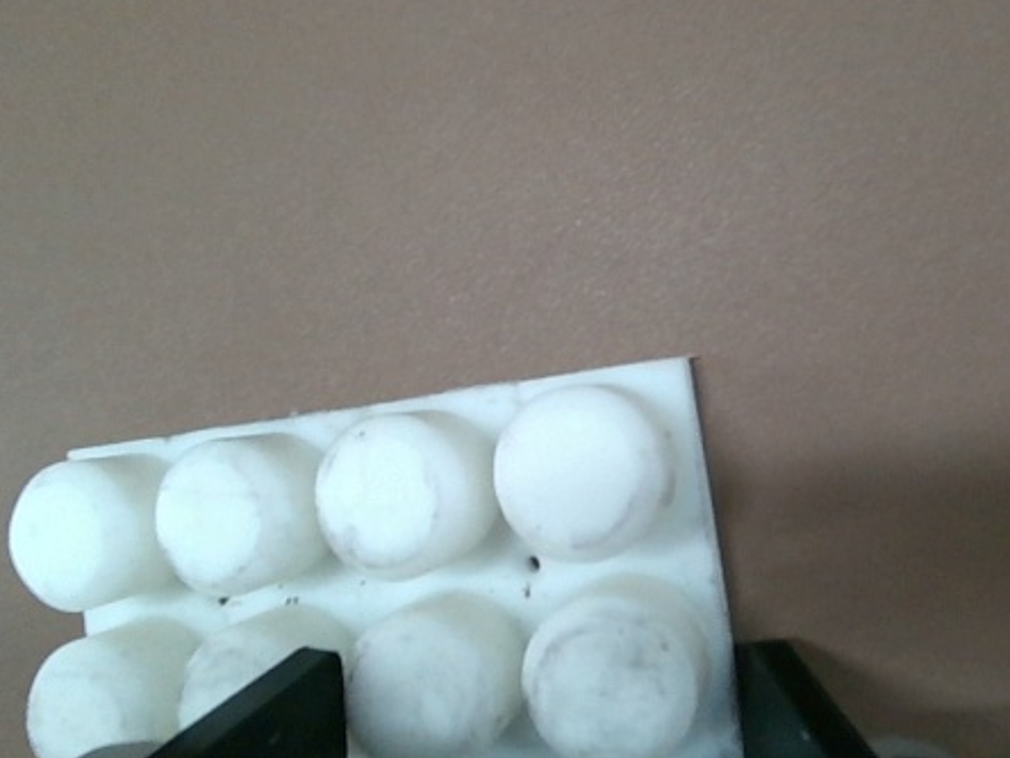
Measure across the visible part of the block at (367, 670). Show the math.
Physical size ≈ 12.1 cm
Endpoints: (30, 719), (726, 619)
Size in pixels = √((726 − 30)² + (719 − 619)²) = 703 px
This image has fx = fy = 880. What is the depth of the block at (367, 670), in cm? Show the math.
Distance = focal length × physical size ÷ size in pixels = 880 × 12.1 ÷ 703 = 15.1 cm
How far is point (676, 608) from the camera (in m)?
0.14
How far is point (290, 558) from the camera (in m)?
0.15
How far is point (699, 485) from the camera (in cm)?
14.8
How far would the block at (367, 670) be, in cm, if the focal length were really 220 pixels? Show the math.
Distance = focal length × physical size ÷ size in pixels = 220 × 12.1 ÷ 703 = 3.8 cm
